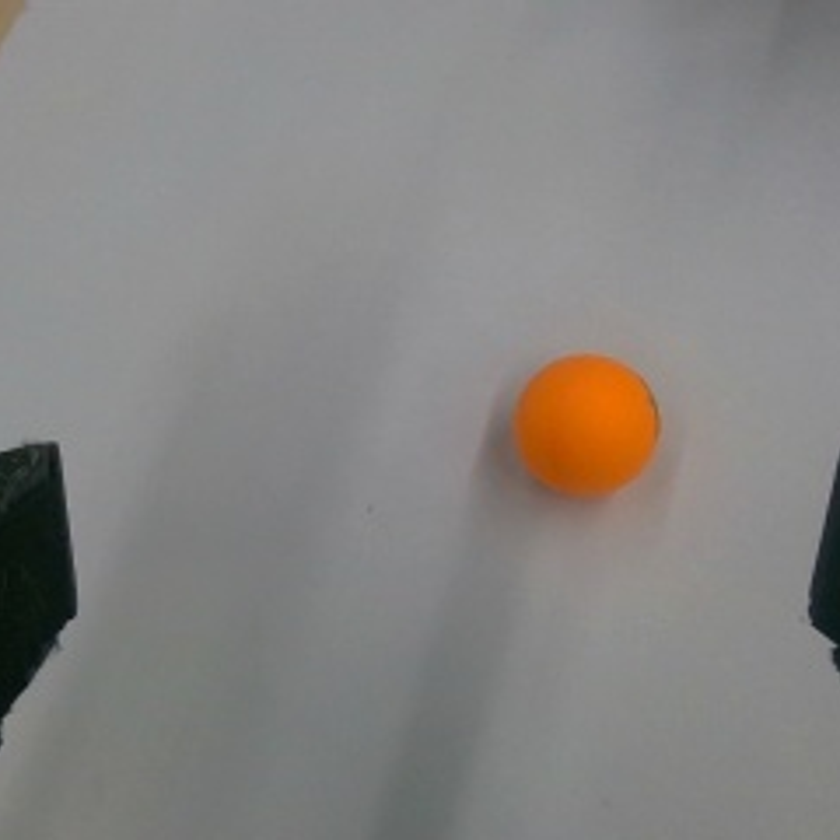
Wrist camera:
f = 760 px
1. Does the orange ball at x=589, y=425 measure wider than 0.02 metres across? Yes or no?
yes
